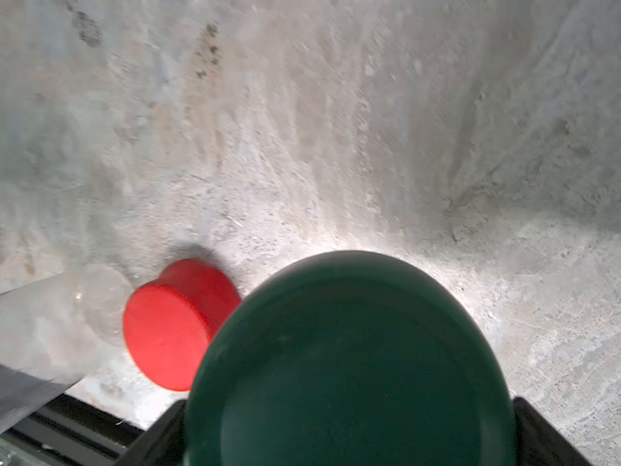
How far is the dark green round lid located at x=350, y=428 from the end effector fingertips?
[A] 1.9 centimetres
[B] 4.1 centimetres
[A]
